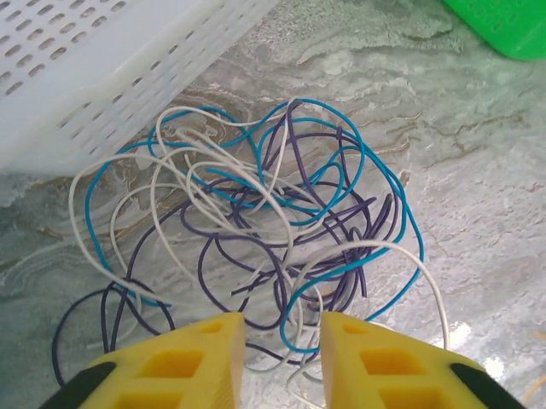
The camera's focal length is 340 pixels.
is it lined up with the white basket @ column 91, row 67 within 42 millimeters or not
Reply YES or NO. NO.
left or right of the jaws: the green basket @ column 510, row 25 Right.
How far away along the pointing direction is the green basket @ column 510, row 25 from the gripper fingertips? 169 millimeters.
How far does the hand need to go straight ahead to be even with the white basket @ column 91, row 67? 25 millimeters.
In this camera frame, is the green basket @ column 510, row 25 above or below where the gripper is pointing, i.e. should it move up or down? Up.
